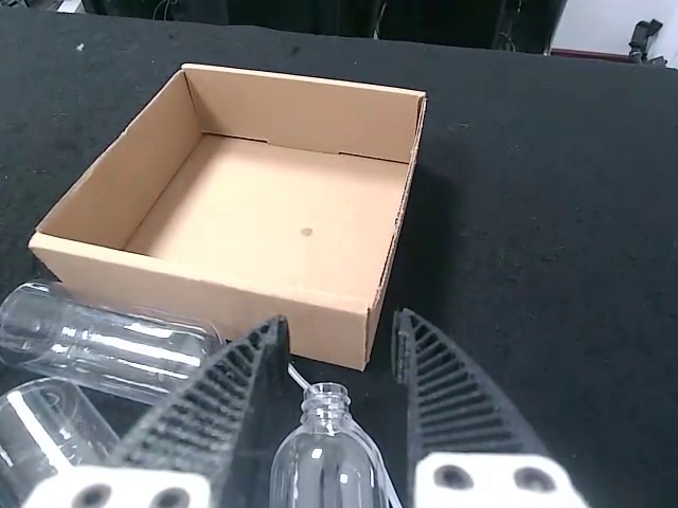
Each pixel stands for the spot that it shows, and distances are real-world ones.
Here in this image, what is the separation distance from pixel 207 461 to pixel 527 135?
27.7 cm

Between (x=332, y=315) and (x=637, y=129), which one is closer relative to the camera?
(x=332, y=315)

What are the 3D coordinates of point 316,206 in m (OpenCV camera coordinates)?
(-0.009, -0.023, 0.269)

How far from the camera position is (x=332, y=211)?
10.50 inches

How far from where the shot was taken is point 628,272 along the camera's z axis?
236mm

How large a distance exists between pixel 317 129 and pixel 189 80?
7.8cm

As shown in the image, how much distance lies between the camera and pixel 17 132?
0.323m

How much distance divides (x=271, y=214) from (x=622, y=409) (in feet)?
0.619

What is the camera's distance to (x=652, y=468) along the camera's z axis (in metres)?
0.185

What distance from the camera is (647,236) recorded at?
0.248 metres

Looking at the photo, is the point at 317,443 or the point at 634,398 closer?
the point at 317,443

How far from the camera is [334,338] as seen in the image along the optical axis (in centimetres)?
19.1

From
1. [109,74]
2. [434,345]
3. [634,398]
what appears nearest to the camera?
[434,345]

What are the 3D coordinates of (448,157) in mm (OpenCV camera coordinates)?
(69, -55, 288)

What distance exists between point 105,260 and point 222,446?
0.129 meters

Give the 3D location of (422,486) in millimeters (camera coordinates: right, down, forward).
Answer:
(14, 37, 75)

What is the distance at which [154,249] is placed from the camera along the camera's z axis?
0.256 metres

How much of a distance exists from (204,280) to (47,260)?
7.3cm

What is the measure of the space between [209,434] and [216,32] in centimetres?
36.8

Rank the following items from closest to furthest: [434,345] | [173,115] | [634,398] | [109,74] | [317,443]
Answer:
1. [434,345]
2. [317,443]
3. [634,398]
4. [173,115]
5. [109,74]

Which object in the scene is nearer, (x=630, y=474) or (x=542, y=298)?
(x=630, y=474)

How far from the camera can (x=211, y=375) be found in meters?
0.100

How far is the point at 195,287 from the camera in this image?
18.6 centimetres
